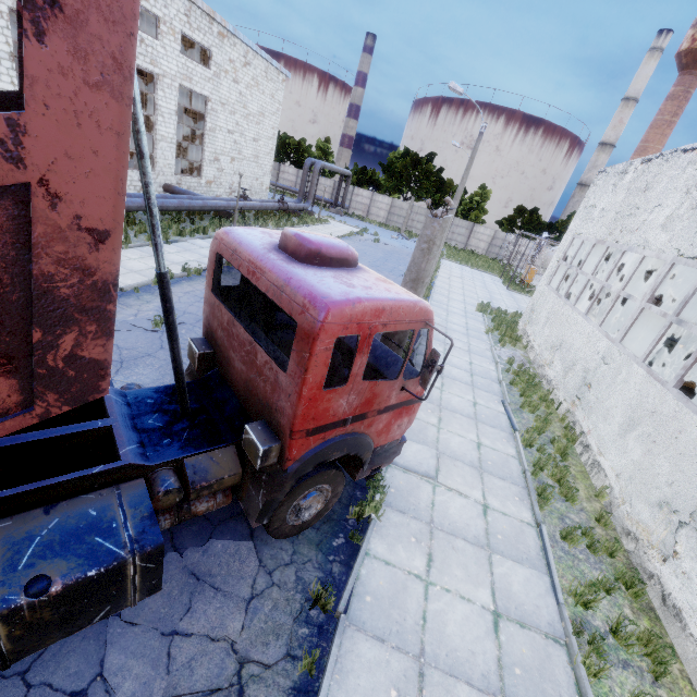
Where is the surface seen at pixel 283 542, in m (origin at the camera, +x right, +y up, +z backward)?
(-0.93, -2.79, -5.01)

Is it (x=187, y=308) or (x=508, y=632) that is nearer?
(x=508, y=632)

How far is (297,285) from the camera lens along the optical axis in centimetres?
357

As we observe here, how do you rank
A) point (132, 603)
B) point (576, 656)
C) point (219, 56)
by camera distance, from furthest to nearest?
point (219, 56) → point (576, 656) → point (132, 603)

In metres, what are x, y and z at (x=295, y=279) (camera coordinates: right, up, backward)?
(-0.55, 0.72, -3.64)

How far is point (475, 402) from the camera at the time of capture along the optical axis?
1030cm

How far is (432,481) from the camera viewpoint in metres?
6.91

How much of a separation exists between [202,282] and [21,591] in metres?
11.5

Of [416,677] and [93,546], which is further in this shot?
[416,677]

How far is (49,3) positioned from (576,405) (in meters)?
12.2

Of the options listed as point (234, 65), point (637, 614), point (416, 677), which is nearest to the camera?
point (416, 677)

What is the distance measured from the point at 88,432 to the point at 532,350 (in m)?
16.0

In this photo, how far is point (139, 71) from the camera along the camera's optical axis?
25.0 metres

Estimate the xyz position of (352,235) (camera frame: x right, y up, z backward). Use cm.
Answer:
(36, 1055, -3262)

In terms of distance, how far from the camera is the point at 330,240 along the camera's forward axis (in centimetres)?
437

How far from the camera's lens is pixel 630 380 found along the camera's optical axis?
8.37 metres

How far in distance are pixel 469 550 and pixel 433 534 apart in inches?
24.3

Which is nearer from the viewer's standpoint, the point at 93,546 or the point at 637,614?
the point at 93,546

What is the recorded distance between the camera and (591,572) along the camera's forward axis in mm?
5629

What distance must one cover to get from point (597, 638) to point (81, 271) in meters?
7.45

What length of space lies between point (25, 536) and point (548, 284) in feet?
62.0

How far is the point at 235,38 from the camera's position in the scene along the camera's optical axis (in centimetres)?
2402

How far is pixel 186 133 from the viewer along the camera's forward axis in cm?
2575
